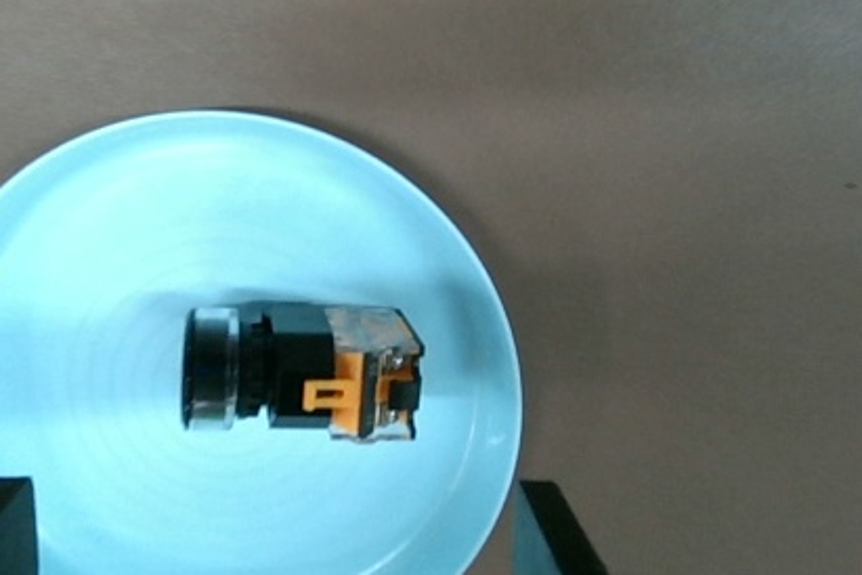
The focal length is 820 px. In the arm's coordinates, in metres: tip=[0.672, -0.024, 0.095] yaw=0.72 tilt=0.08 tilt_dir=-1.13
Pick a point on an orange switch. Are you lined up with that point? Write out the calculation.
Orange switch: pixel (324, 376)
Going straight down, the gripper lands at: (292, 409)
Error right in the picture: about 0.009 m
Error up in the picture: about 0.009 m
Picture right, in the arm's axes = (cos(yaw), sin(yaw)) = (cos(0.72), sin(0.72)) = (0.752, 0.659)
Picture up, in the arm's axes = (-sin(yaw), cos(yaw)) = (-0.659, 0.752)
Move = error right * picture right + error up * picture up = 0.009 * (0.752, 0.659) + 0.009 * (-0.659, 0.752) = (0.001, 0.013) m
Target = tip + move = (0.672, -0.024) + (0.001, 0.013) = (0.673, -0.011) m
Length of the move = sqrt(0.001^2 + 0.013^2) = 0.013 m
Lined up (within 0.02 m)? 0.013 < 0.02, so yes
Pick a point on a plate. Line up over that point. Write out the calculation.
Plate: pixel (89, 292)
Going straight down, the gripper lands at: (292, 409)
Error right in the picture: about -0.065 m
Error up in the picture: about 0.025 m
Picture right, in the arm's axes = (cos(yaw), sin(yaw)) = (cos(0.72), sin(0.72)) = (0.752, 0.659)
Picture up, in the arm's axes = (-sin(yaw), cos(yaw)) = (-0.659, 0.752)
Move = error right * picture right + error up * picture up = -0.065 * (0.752, 0.659) + 0.025 * (-0.659, 0.752) = (-0.065, -0.024) m
Target = tip + move = (0.672, -0.024) + (-0.065, -0.024) = (0.607, -0.048) m
Length of the move = sqrt((-0.065)^2 + (-0.024)^2) = 0.069 m
Lined up before moving (within 0.02 m)? 0.069 >= 0.02, so no
